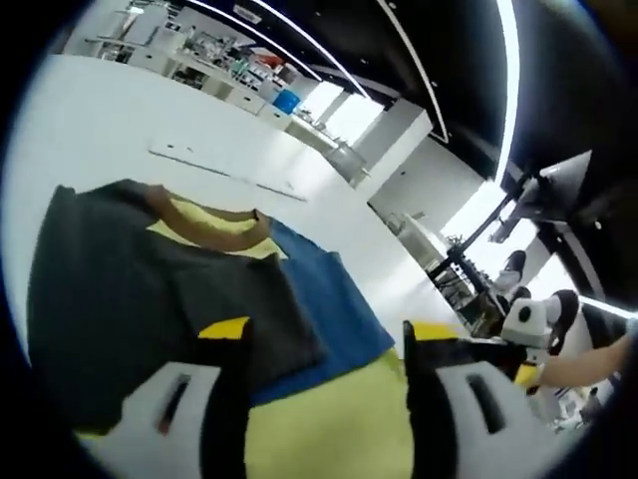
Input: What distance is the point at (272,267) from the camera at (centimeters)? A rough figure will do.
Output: 19cm
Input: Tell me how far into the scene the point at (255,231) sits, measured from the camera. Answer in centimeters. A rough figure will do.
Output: 21cm
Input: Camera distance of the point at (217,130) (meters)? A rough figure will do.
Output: 0.37m
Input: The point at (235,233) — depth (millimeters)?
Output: 191mm
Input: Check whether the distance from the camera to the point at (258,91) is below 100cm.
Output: no
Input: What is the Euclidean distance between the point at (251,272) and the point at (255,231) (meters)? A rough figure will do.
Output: 0.06m
